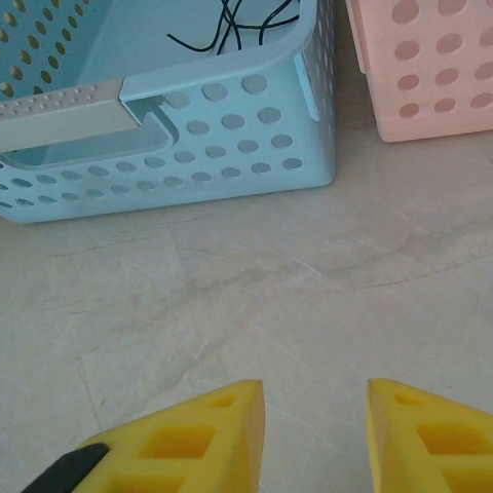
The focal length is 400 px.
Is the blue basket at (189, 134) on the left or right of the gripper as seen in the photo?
Left
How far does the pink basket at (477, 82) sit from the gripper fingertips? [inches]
5.3 inches
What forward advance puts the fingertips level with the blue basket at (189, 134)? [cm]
9.2 centimeters
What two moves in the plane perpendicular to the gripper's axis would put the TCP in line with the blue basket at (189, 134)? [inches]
Left 1.9 inches / up 1.7 inches
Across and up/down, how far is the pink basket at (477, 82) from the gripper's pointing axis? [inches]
Right 2.5 inches / up 2.4 inches
